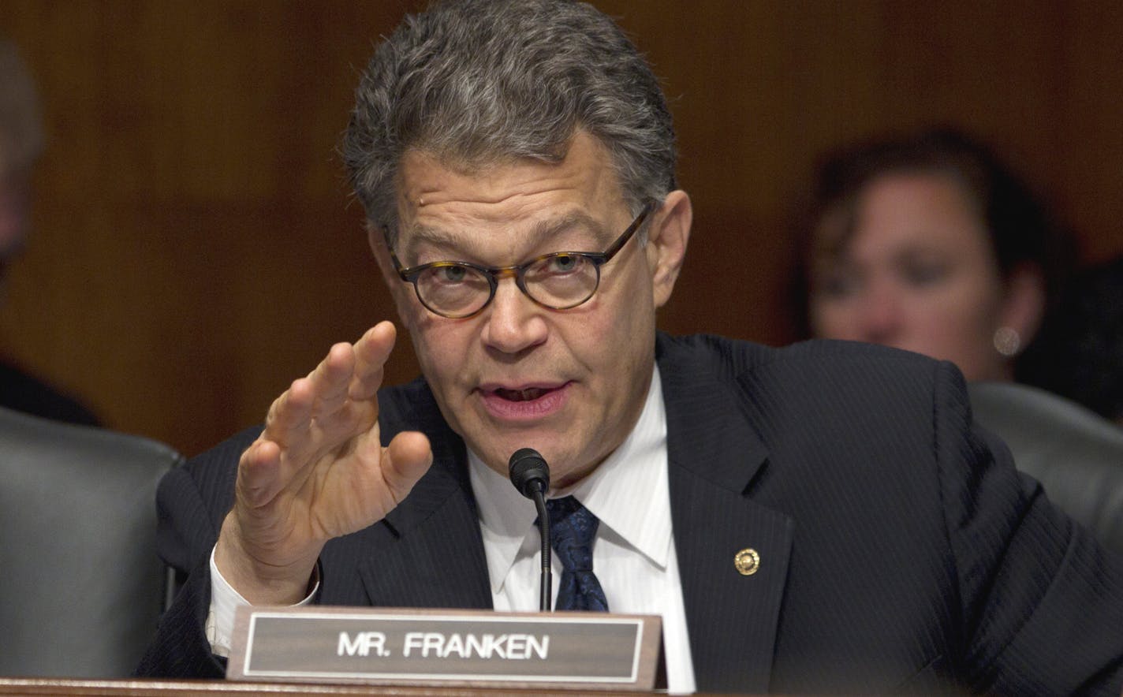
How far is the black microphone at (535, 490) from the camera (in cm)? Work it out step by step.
Opposite edges: (534, 449), (539, 610)
Physical size parallel to the image plane ≈ 9.1 cm
Apparent size = √((539 − 534)² + (610 − 449)²) = 161 px
Focal length ≈ 6930 px
Distance = focal length × physical size ÷ apparent size = 6930 × 9.1 ÷ 161 = 391.7 cm
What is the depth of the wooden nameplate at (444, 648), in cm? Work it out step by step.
Opposite edges: (230, 642), (659, 653)
Physical size parallel to the image plane ≈ 23.2 cm
Apparent size = √((659 − 230)² + (653 − 642)²) = 429 px
Distance = focal length × physical size ÷ apparent size = 6930 × 23.2 ÷ 429 = 374.8 cm
